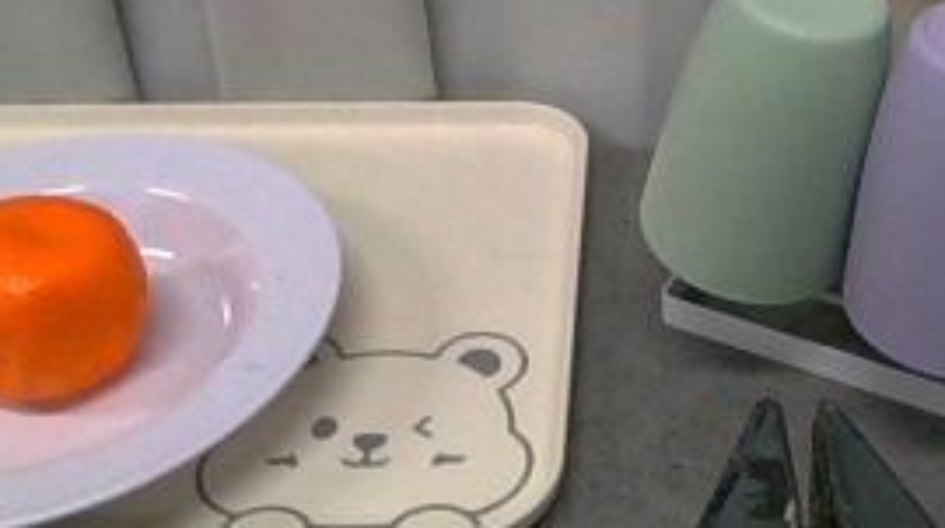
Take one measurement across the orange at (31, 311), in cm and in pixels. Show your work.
Actual size ≈ 7.5 cm
Edge pixels: (31, 197), (31, 403)
Size in pixels = 403 - 197 = 206 px
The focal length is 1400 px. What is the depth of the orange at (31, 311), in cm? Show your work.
Depth = focal length · actual size / size in pixels = 1400 · 7.5 / 206 = 51.0 cm
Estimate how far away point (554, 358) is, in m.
0.538
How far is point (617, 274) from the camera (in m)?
0.596
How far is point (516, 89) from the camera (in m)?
0.688
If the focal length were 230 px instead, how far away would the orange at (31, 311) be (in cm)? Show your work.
Depth = focal length · actual size / size in pixels = 230 · 7.5 / 206 = 8.4 cm
